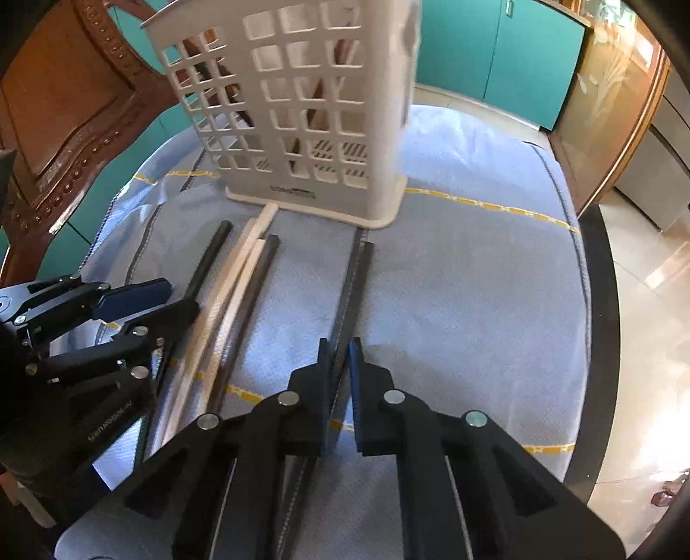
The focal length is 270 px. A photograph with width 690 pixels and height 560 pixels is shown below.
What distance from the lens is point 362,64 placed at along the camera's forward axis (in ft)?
0.252

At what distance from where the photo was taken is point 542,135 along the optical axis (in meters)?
0.968

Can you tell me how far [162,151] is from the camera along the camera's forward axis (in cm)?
20.1

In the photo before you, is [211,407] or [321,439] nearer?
[321,439]

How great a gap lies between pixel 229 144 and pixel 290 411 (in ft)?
0.501

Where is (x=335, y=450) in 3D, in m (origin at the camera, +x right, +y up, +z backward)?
(-0.003, -0.080, -0.106)

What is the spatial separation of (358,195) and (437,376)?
4.17 inches

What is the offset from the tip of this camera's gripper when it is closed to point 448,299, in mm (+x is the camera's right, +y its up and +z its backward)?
(57, 26, -8)

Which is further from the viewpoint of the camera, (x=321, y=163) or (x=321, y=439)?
(x=321, y=163)

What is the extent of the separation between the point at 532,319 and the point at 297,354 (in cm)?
13.5

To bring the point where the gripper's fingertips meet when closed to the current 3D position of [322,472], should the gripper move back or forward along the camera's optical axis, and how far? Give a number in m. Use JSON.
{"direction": "back", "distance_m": 0.029}

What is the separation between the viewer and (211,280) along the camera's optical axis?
15.3 cm

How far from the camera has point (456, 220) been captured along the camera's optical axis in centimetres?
16.1

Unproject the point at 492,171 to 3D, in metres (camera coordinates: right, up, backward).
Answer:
(0.124, 0.089, -0.179)

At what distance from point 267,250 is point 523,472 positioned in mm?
163

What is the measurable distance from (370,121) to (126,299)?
0.160 metres

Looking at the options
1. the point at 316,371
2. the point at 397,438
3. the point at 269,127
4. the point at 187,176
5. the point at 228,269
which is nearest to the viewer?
the point at 397,438

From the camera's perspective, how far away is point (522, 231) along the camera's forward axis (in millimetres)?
153

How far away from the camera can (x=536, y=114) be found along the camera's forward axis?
0.906 meters

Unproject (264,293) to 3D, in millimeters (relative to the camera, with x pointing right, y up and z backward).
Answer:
(-44, -8, -147)

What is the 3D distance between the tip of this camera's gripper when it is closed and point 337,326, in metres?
0.014

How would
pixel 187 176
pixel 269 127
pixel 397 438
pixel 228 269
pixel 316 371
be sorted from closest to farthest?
1. pixel 397 438
2. pixel 316 371
3. pixel 269 127
4. pixel 228 269
5. pixel 187 176

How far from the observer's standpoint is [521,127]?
3.218ft

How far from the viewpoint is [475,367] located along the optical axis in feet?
0.387

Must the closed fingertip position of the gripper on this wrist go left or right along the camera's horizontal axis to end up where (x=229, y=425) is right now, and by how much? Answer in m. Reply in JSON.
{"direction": "left", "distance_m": 0.036}

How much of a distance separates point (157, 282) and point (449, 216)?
19.4 cm

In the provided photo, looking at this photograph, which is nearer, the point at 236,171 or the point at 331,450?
the point at 331,450
